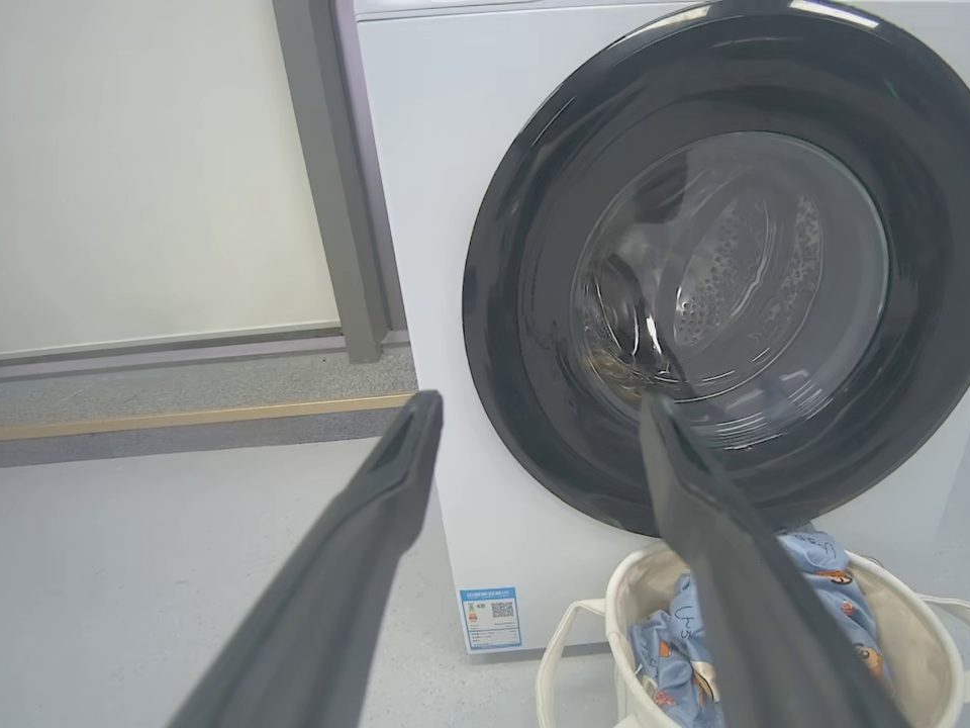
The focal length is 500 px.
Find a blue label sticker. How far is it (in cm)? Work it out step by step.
Pixel: (491, 615)
Opposite edges: (464, 621), (517, 615)
Apparent span = sqrt((517 - 464)^2 + (621 - 615)^2) = 53 px
Actual span ≈ 6.3 cm
Depth = focal length * actual span / apparent span = 500 * 6.3 / 53 = 59.4 cm
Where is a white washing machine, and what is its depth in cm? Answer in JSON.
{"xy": [710, 188], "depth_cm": 43.7}
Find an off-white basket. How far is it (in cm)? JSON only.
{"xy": [936, 686], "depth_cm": 40.9}
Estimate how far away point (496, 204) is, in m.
0.38
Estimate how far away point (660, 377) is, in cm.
52.4
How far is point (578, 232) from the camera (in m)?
0.43
